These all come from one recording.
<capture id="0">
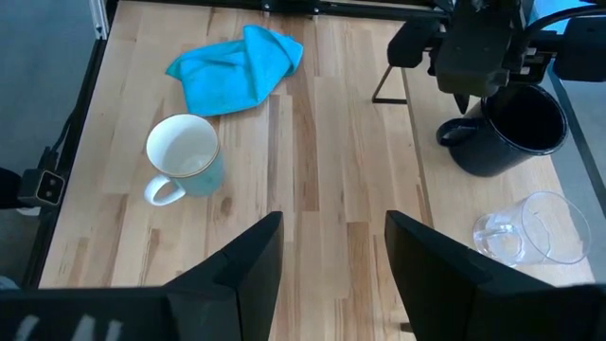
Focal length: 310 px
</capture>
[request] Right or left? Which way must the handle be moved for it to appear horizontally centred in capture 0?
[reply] Left.
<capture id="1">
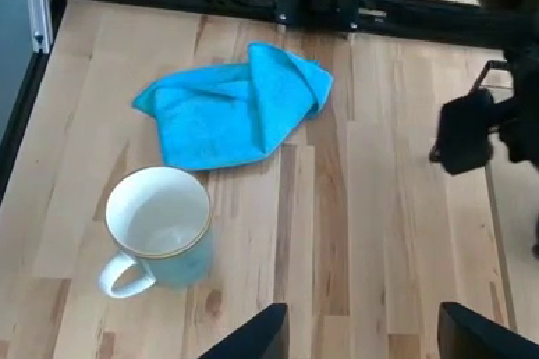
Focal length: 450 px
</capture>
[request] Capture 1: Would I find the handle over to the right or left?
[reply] Left.
